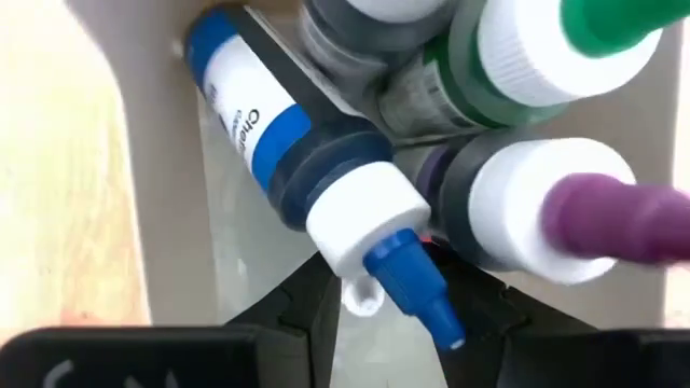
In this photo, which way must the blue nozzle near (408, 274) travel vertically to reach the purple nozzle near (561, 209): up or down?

up

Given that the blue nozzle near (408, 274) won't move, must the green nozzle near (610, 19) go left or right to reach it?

left

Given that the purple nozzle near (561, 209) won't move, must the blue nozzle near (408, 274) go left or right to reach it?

right

